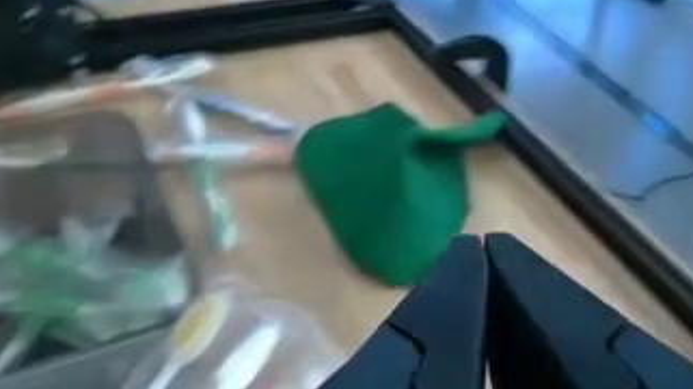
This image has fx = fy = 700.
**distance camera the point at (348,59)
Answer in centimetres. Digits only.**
70.1

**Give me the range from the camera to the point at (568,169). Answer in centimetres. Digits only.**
53.2

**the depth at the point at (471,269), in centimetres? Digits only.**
8.8

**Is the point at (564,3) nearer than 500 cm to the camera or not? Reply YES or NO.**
YES

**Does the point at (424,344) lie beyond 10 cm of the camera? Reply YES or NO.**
NO

